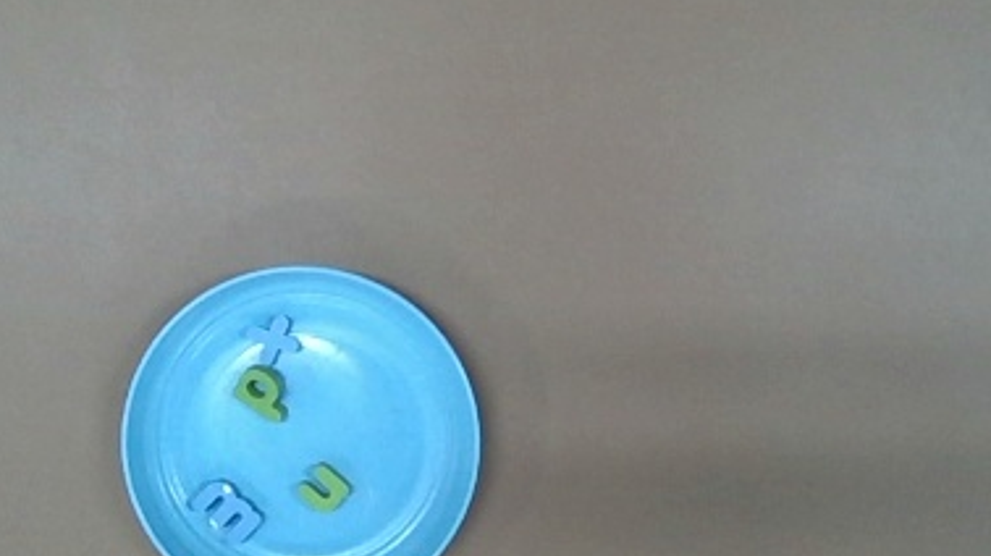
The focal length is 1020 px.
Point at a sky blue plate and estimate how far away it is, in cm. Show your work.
Location: (302, 426)
Edge pixels: (121, 443), (478, 443)
Apparent span = 478 − 121 = 357 px
True span ≈ 19.9 cm
Distance = focal length × true span ÷ apparent span = 1020 × 19.9 ÷ 357 = 56.9 cm
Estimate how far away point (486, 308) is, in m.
0.59
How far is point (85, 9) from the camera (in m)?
0.57
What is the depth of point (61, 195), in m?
0.58
